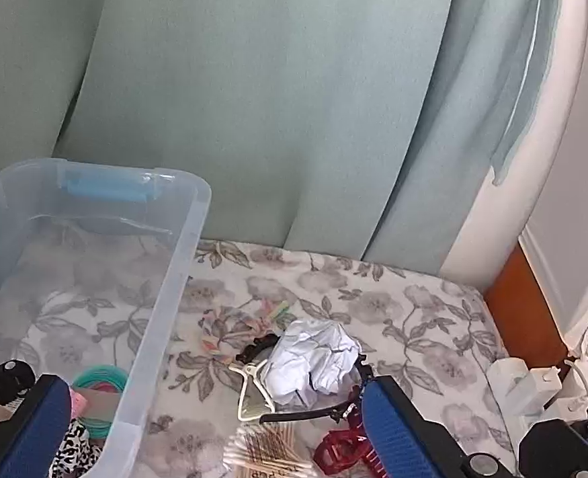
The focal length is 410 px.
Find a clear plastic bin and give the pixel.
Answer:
(178,270)

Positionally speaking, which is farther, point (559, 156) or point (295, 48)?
point (559, 156)

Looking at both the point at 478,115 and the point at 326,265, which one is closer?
the point at 478,115

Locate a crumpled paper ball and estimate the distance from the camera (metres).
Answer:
[310, 362], 0.327 metres

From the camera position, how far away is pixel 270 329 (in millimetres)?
437

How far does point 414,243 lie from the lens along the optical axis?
54.9cm

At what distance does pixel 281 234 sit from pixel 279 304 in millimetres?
99

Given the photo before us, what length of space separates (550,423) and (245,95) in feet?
1.26

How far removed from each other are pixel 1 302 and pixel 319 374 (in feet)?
1.16

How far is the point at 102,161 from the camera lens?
0.43 metres

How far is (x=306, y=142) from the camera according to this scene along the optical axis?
452 millimetres

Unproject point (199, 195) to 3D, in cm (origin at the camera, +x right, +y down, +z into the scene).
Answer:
(-7.8, -3.7, 33.7)

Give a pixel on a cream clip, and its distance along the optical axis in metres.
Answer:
[253, 394], 0.324 metres

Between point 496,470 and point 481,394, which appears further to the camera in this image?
point 481,394

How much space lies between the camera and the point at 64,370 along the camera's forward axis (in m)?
0.34

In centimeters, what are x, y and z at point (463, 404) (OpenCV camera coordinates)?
(19.6, 17.6, 40.6)

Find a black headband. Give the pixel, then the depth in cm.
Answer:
[310,414], 32.0 cm

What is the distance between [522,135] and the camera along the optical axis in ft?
1.24

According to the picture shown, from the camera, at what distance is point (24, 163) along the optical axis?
13.17 inches

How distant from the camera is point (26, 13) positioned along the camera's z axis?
28.7 centimetres

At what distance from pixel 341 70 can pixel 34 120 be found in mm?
322
